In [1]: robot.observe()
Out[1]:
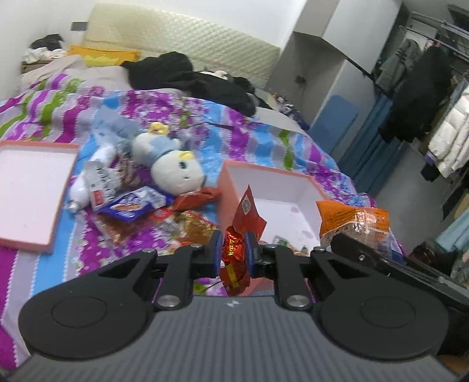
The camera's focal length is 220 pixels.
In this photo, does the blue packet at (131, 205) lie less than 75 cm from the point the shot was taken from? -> Yes
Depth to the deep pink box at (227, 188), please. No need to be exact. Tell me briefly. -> Roughly 53 cm.
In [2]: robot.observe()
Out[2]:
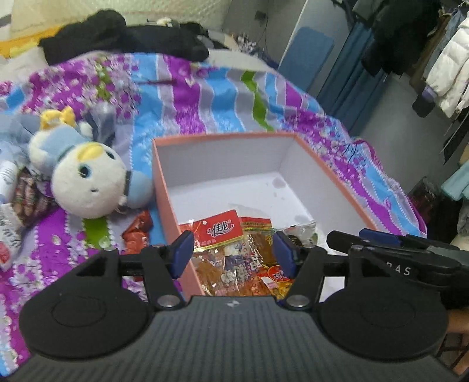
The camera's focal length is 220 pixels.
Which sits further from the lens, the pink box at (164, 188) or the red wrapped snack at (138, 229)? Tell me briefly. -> It would be the red wrapped snack.
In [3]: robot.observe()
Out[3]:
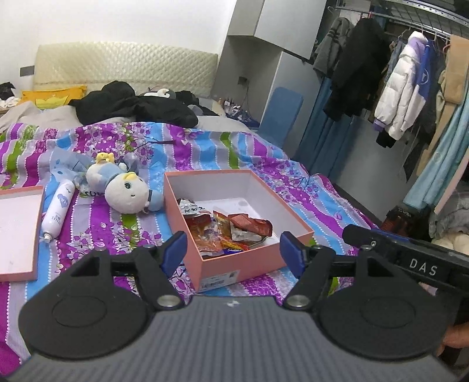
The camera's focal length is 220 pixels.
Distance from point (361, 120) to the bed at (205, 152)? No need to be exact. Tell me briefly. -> I'd say 200 cm.
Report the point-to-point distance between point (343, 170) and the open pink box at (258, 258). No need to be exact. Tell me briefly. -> approx 234 cm
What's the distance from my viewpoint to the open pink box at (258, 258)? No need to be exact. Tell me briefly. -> 46 cm.
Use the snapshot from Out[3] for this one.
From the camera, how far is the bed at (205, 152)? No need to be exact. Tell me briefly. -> Maybe 96 cm.
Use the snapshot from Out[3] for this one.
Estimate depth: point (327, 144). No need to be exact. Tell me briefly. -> About 240 cm.
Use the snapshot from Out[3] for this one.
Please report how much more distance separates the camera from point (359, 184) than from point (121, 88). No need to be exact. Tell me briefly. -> by 117 cm
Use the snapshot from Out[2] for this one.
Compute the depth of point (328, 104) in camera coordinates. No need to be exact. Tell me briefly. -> Maybe 218 cm.
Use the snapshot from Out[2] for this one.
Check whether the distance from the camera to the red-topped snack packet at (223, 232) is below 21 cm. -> No
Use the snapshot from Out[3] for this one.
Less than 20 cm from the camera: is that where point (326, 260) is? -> Yes
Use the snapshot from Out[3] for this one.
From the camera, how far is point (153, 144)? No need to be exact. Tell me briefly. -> Close to 85 cm.
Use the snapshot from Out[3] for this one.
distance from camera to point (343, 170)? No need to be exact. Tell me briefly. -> It's 241 cm away.
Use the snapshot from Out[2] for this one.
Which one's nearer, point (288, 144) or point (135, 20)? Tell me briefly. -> Point (288, 144) is in front.
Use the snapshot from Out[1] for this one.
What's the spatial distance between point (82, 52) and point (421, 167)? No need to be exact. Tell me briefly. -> About 333 cm apart.
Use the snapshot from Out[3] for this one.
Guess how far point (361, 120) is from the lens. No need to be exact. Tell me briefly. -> I'd say 208 cm.
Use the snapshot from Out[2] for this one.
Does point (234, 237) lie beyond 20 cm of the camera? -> Yes
